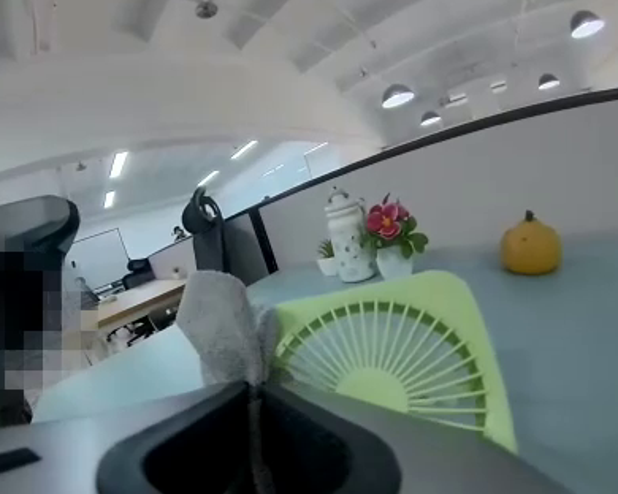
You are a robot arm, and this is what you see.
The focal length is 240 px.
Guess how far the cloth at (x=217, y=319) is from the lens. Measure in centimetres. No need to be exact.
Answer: I'd say 11 centimetres.
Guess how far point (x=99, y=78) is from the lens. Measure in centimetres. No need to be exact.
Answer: I'd say 146 centimetres.
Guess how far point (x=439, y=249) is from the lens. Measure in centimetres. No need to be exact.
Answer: I'd say 53 centimetres.
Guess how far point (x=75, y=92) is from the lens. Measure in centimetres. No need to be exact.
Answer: I'd say 130 centimetres.
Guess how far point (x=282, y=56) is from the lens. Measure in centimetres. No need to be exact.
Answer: I'd say 331 centimetres.
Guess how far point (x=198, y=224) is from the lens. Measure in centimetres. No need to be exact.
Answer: I'd say 90 centimetres.
